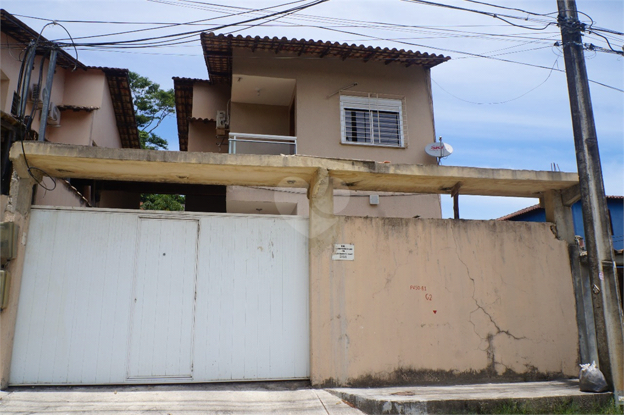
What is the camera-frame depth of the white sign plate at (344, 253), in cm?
606.2
